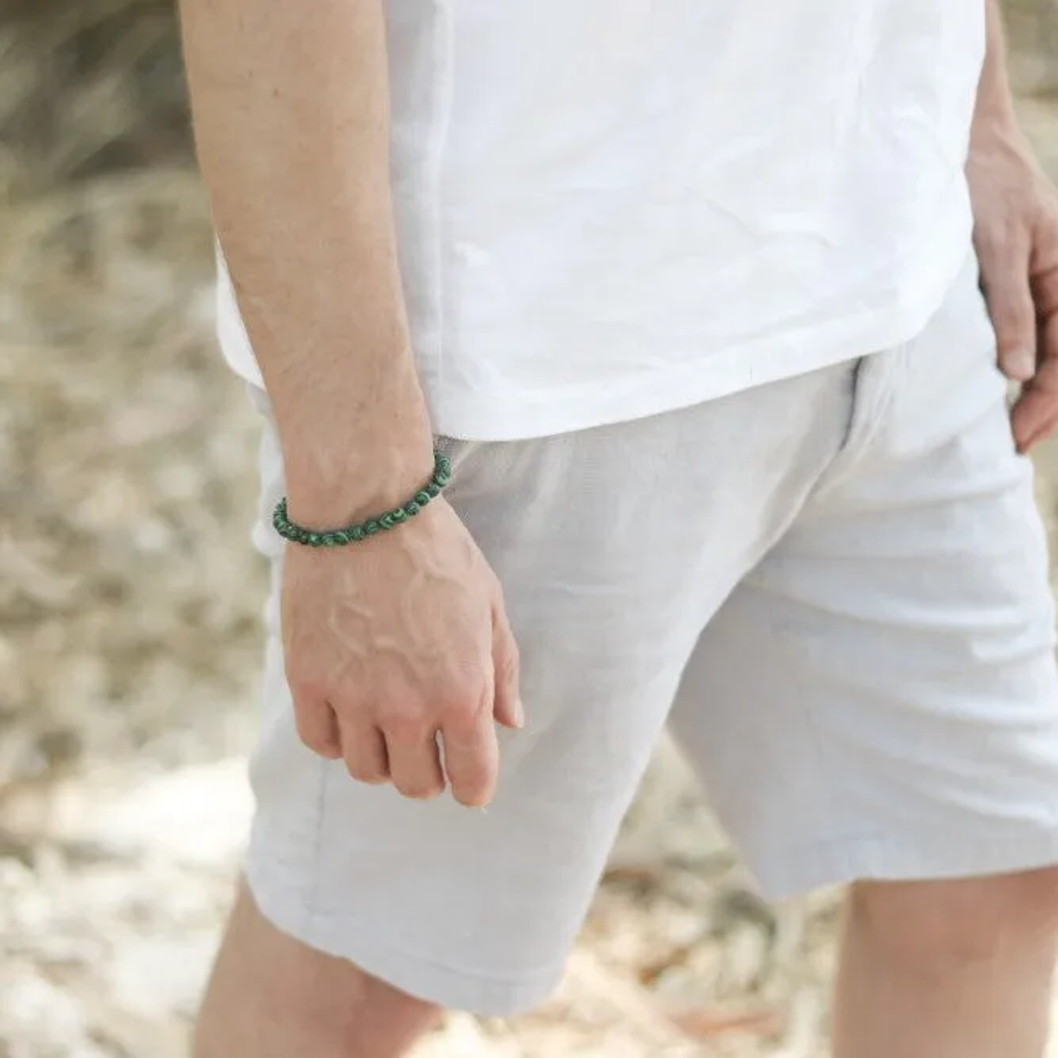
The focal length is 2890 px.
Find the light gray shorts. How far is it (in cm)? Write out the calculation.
Location: (730, 644)
Opposite edges: (260, 898), (1035, 511)
Size in pixels = sqrt((1035 - 260)**2 + (898 - 511)**2) = 866 px
Actual size ~ 36.0 cm
Depth = focal length * actual size / size in pixels = 2890 * 36.0 / 866 = 120.1 cm
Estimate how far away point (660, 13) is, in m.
1.034
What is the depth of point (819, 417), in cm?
114.4
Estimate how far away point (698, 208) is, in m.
1.064
